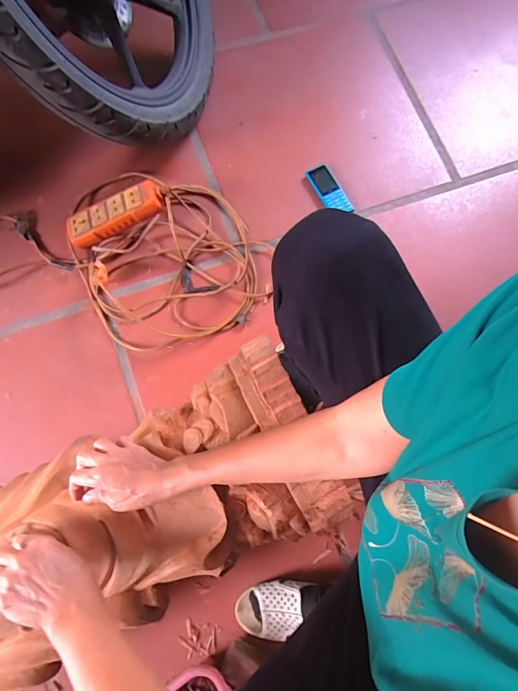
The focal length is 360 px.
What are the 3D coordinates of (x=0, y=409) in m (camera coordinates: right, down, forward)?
(-0.465, 0.120, 0.687)

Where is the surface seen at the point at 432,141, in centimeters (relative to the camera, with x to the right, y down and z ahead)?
(41.1, -47.2, 85.0)

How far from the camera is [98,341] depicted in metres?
0.72

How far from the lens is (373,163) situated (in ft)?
2.72

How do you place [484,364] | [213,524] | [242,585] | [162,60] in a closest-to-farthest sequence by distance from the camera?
1. [484,364]
2. [213,524]
3. [242,585]
4. [162,60]

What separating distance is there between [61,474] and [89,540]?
99mm

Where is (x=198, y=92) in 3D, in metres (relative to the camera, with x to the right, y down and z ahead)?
(-0.117, -0.510, 0.780)

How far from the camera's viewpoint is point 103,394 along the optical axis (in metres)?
0.69

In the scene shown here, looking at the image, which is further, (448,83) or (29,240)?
(448,83)

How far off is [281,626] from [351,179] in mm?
876

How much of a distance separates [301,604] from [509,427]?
0.50 meters

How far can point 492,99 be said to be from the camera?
2.910 feet

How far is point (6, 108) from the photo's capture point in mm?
751

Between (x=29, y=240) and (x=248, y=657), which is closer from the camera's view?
(x=248, y=657)

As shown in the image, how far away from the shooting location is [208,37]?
79.5 cm

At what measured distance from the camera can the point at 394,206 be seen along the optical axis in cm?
80.1

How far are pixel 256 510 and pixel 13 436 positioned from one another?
489 mm

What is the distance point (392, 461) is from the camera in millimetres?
332

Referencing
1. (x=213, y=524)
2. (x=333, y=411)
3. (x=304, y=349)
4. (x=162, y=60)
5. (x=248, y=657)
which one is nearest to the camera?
(x=304, y=349)

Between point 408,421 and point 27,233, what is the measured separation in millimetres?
805

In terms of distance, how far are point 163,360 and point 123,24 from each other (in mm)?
645

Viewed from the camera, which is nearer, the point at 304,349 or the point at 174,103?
the point at 304,349

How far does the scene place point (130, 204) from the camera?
0.70m
